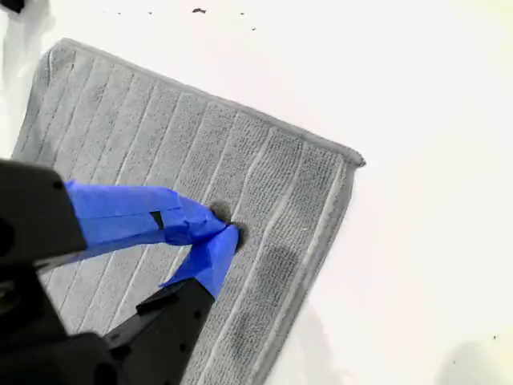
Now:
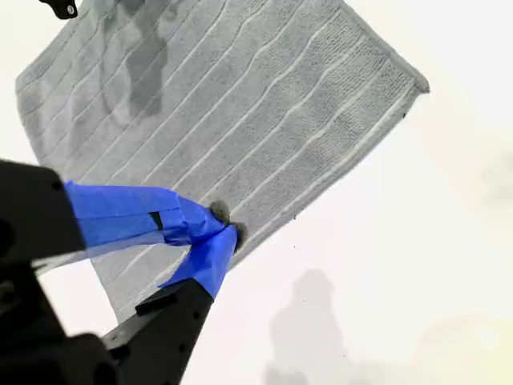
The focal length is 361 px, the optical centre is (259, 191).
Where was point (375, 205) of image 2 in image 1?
out of view
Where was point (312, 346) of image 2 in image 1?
out of view
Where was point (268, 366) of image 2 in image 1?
out of view
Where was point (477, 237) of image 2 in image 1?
out of view
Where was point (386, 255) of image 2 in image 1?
out of view
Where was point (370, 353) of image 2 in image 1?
out of view
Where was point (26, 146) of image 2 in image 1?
out of view
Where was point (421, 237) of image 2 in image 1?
out of view
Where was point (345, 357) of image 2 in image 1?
out of view
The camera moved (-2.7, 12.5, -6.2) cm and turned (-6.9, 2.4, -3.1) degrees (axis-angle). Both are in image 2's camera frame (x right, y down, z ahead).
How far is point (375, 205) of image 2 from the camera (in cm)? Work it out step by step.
Match in image 1: out of view, so can't triangulate
Depth ~ 20.4 cm
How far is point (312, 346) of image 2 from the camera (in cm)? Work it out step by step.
Match in image 1: out of view, so can't triangulate
Depth ~ 21.0 cm
